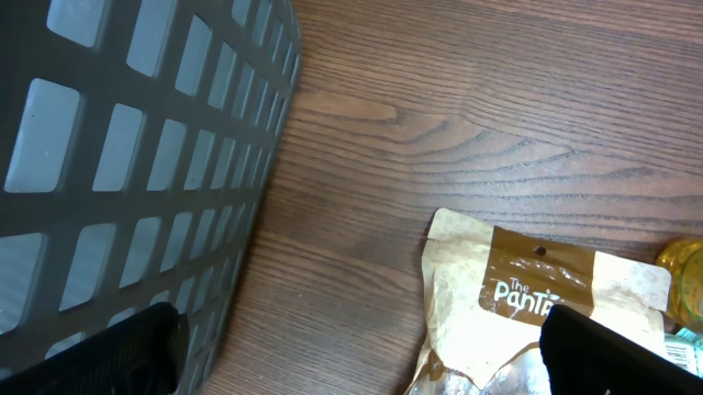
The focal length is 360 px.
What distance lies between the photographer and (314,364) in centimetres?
28.8

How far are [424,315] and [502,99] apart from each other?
174 millimetres

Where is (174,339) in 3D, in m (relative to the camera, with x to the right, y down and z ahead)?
(-0.046, 0.036, 0.091)

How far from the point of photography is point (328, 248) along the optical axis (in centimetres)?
28.5

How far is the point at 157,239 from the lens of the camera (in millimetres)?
147

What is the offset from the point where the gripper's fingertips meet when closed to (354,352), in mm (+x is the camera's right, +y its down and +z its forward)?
(2, 89, 188)

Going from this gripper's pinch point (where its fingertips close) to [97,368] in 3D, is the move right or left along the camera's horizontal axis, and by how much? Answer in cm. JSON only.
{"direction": "left", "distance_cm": 4.6}

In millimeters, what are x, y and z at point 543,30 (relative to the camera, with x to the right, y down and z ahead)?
(140, -125, 261)

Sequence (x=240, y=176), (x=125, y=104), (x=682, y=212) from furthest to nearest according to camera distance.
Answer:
1. (x=682, y=212)
2. (x=240, y=176)
3. (x=125, y=104)

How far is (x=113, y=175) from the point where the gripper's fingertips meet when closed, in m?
0.09

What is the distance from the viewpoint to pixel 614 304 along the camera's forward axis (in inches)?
9.03

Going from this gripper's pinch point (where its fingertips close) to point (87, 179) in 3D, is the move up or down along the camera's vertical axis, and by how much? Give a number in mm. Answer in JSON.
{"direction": "up", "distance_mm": 39}

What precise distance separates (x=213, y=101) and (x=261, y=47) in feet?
0.17

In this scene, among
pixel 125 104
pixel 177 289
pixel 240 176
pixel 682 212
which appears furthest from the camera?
pixel 682 212

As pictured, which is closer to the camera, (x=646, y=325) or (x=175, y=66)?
(x=175, y=66)

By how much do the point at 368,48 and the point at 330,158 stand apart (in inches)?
3.59

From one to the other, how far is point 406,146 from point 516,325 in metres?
0.15

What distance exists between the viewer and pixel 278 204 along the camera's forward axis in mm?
291

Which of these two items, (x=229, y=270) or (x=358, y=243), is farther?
(x=358, y=243)

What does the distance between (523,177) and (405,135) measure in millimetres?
92

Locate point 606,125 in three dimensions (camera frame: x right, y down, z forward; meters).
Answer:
(0.183, -0.053, 0.255)

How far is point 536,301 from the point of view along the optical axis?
230 mm

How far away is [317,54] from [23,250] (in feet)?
0.79

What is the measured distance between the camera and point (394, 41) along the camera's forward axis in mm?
276

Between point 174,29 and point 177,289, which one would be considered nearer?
point 174,29

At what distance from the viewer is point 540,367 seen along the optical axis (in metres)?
0.23

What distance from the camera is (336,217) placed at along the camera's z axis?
0.28 m
